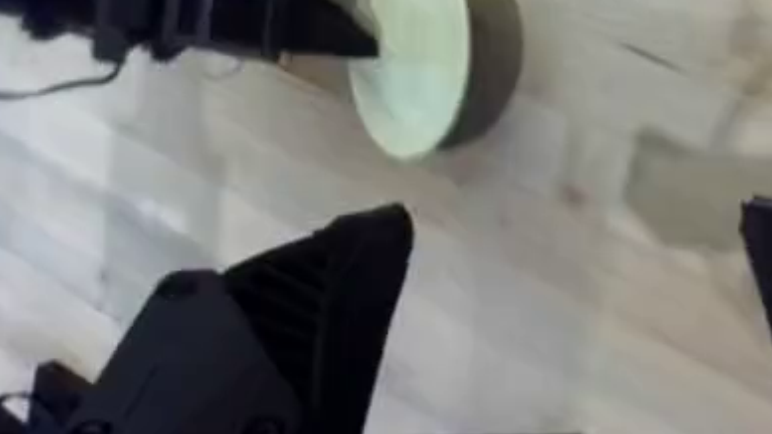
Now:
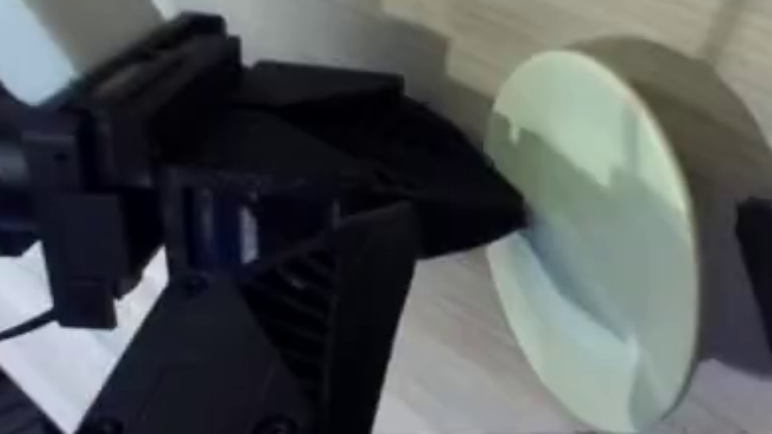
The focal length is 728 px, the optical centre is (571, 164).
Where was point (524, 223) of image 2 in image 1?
[377, 54]
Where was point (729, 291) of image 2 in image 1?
[494, 86]
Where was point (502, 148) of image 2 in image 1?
[364, 10]
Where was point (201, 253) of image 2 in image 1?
[185, 25]
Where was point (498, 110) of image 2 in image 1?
out of view
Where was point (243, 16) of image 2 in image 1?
out of view
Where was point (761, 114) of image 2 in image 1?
out of view
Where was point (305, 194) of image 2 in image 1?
out of view
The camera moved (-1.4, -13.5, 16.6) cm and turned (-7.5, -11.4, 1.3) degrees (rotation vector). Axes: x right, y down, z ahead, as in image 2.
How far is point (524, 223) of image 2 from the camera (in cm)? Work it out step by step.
In image 1: (377, 54)
Lens distortion: small
Corrected for the turn = (377, 54) rotated by (7.5, 11.4, -1.3) degrees = (520, -38)
Shift in y = -38 − 223 = -261 px
Pixels from centre = -38 − 164 = -202 px
Depth = (focal length × move down − pixels from centre × move ahead) / shift = (728 × (-13.5) − (-202) × 16.6) / (-261) = (-9828 − (-3353.2)) / (-261) = -6474.8 / (-261) = 24.8 cm
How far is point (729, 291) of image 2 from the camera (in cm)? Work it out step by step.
In image 1: (494, 86)
Lens distortion: small
Corrected for the turn = (494, 86) rotated by (7.5, 11.4, -1.3) degrees = (637, -12)
Shift in y = -12 − 291 = -303 px
Pixels from centre = -12 − 164 = -176 px
Depth = (focal length × move down − pixels from centre × move ahead) / shift = (728 × (-13.5) − (-176) × 16.6) / (-303) = (-9828 − (-2921.6)) / (-303) = -6906.4 / (-303) = 22.8 cm
